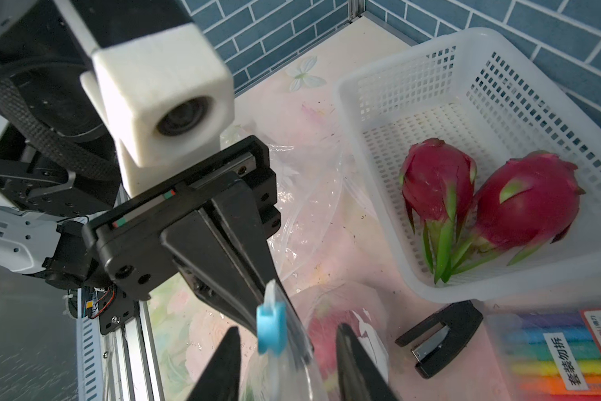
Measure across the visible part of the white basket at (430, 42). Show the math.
Actual span ≈ 35.7 cm
Edge pixels: (451, 34), (550, 287)
Span in the image = √((550 − 451)² + (287 − 34)²) = 272 px
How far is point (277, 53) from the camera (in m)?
0.699
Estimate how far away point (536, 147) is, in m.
0.373
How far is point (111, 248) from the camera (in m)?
0.114
